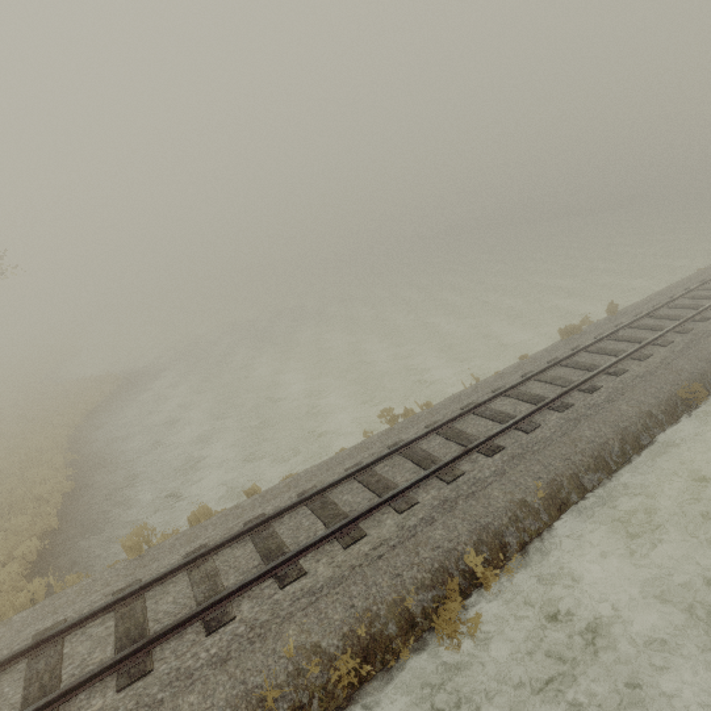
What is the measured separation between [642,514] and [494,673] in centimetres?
509

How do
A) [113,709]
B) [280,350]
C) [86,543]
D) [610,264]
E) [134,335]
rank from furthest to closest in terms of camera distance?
[134,335] > [610,264] > [280,350] > [86,543] > [113,709]

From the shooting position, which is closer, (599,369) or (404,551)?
(404,551)

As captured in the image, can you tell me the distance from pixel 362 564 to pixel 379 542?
57cm

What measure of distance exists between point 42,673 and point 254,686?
391cm

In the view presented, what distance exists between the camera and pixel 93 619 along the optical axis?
8.01 meters

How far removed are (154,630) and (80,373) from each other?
33278mm

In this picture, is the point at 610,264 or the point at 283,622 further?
the point at 610,264

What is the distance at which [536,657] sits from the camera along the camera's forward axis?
6.59 metres

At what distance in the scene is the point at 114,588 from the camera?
8.83 m

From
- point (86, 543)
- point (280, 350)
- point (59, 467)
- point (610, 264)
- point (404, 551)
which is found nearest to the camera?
point (404, 551)

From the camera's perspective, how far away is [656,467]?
1009 centimetres

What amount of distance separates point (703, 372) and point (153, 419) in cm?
2210

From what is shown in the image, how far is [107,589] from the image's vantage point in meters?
8.91

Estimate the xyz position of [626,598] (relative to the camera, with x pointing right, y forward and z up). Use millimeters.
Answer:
(4858, 7238, -4361)

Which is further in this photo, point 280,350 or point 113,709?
point 280,350

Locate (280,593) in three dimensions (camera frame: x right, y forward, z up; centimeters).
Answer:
(-138, 767, -442)
